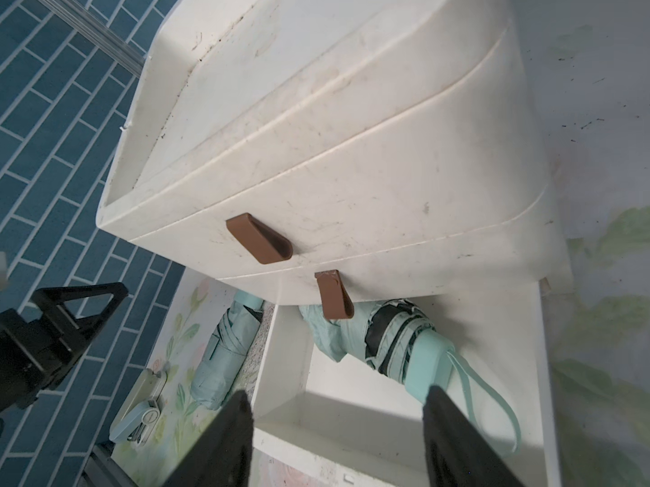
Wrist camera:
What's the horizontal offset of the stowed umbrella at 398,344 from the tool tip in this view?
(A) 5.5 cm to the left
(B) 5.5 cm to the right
(B) 5.5 cm to the right

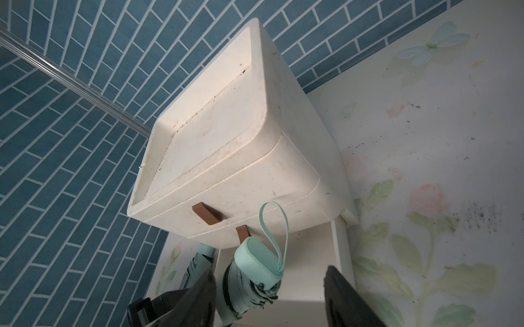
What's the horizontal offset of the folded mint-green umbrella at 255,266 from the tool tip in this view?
1.1 cm to the left

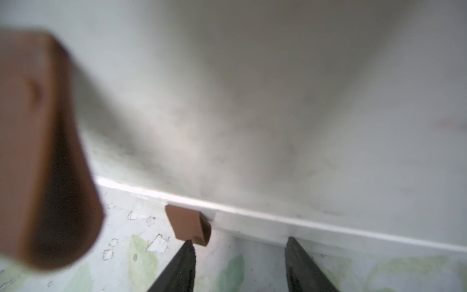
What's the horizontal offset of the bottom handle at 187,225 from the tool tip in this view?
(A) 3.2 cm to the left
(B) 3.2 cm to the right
(A) 3.2 cm to the left

